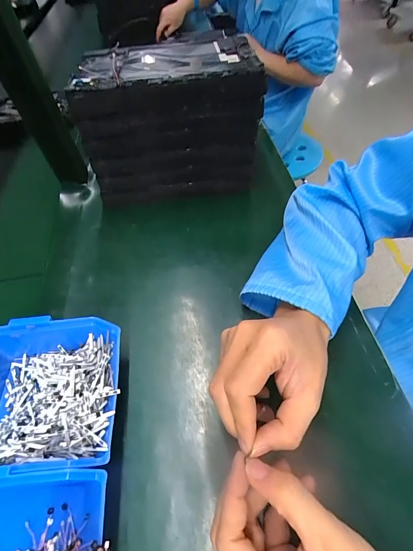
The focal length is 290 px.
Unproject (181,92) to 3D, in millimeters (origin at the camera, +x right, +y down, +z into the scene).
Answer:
(-30, -222, 347)

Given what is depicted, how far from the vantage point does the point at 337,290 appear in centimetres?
29.5

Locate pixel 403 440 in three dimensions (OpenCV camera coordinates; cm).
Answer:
(18.2, 15.3, 26.6)

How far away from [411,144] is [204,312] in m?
0.280

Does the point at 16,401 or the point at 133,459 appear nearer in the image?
the point at 133,459

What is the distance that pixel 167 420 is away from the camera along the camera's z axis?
0.922 feet

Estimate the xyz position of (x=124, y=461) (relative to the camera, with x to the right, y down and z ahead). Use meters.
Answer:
(-0.077, 0.173, 0.267)

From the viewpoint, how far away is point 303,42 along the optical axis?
663 mm

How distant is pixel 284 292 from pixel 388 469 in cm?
17.8

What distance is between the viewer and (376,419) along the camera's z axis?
0.902ft

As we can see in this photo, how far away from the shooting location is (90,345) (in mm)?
294

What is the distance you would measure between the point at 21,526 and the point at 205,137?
450 millimetres

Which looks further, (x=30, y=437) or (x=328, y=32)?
(x=328, y=32)

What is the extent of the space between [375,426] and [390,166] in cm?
26.7

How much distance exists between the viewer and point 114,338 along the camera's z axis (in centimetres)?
29.7

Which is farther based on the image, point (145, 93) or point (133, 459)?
point (145, 93)

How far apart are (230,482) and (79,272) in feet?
1.029

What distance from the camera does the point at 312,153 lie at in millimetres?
988

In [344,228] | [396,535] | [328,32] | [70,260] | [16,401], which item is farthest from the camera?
[328,32]

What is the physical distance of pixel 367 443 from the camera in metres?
0.265

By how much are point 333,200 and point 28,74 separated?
1.344 feet

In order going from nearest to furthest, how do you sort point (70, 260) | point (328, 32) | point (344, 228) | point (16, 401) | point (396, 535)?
1. point (396, 535)
2. point (16, 401)
3. point (344, 228)
4. point (70, 260)
5. point (328, 32)

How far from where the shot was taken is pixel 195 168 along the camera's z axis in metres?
0.432
